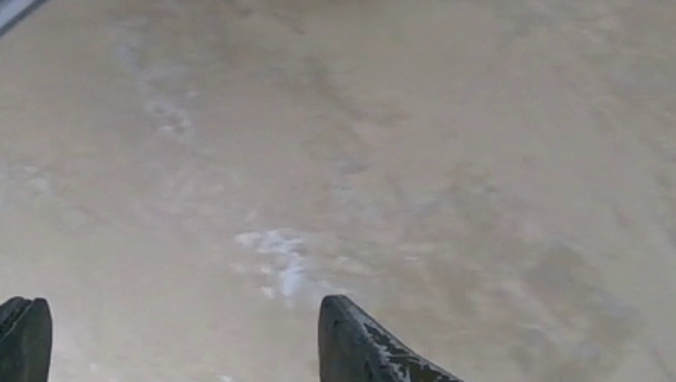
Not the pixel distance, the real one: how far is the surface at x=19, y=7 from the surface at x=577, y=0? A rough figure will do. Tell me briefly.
The 3D distance between the surface at x=19, y=7 and the surface at x=577, y=0 comes to 37 centimetres.
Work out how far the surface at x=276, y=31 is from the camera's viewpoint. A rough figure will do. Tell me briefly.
The surface at x=276, y=31 lies at roughly 46 centimetres from the camera.
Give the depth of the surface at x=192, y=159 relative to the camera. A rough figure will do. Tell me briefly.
The surface at x=192, y=159 appears at a camera distance of 41 centimetres.
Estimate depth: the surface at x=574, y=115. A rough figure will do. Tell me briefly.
The surface at x=574, y=115 has a depth from the camera of 49 centimetres.
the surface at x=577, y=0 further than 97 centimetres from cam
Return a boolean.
false
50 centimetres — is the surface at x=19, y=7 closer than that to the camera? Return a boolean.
true
